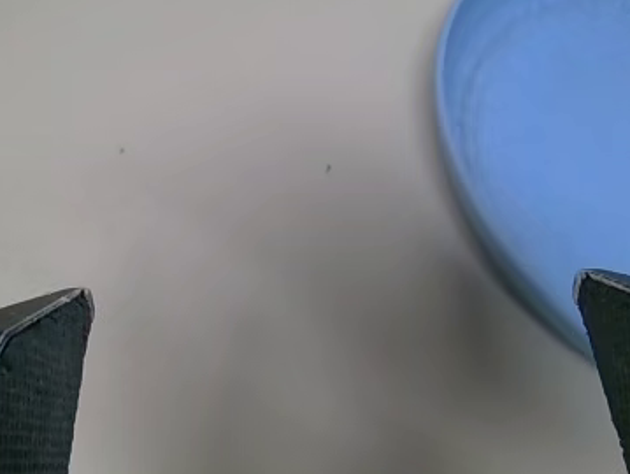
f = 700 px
How far is the surface at column 202, row 359 away from the surface at column 567, row 164? Report lengths in meters. Reply in plain English. About 0.125 m, straight-line.
Nearer to camera: the surface at column 202, row 359, or the surface at column 460, row 39? Reply in plain English. That would be the surface at column 202, row 359.
From this vantage point, how far off is the surface at column 413, row 113? Report lengths in meters. Reply in plain English. 0.220 m or so.
From the camera's point of view, is the surface at column 341, row 213 more than 0.1 m away? True or false? true
